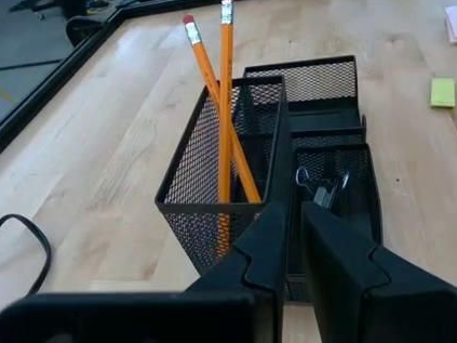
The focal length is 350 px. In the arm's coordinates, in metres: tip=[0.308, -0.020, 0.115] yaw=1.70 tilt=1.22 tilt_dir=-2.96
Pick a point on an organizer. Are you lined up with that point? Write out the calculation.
Organizer: pixel (190, 208)
Going straight down, the gripper lands: below the picture
Error right in the picture ≈ -0.047 m
Error up in the picture ≈ 0.036 m
Picture right, in the arm's axes = (cos(yaw), sin(yaw)) = (cos(1.70), sin(1.70)) = (-0.129, 0.992)
Picture up, in the arm's axes = (-sin(yaw), cos(yaw)) = (-0.992, -0.129)
Move = error right × picture right + error up × picture up = -0.047 × (-0.129, 0.992) + 0.036 × (-0.992, -0.129) = (-0.030, -0.051) m
New position = tip + move = (0.308, -0.020) + (-0.030, -0.051) = (0.278, -0.071) m
Distance to move = √((-0.030)² + (-0.051)²) = 0.059 m
Lined up (within 0.02 m)? 0.059 ≥ 0.02, so no
